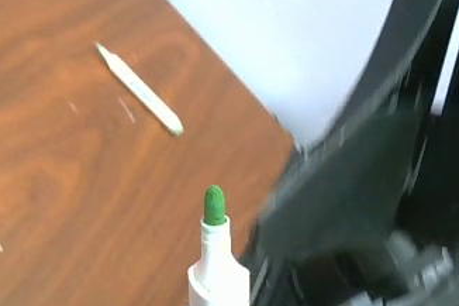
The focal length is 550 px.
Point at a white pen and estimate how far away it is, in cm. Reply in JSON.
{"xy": [124, 74], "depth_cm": 54.2}
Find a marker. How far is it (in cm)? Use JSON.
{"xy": [218, 279], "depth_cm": 10.9}
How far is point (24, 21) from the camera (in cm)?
48.3
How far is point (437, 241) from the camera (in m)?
0.204
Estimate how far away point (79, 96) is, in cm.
48.8
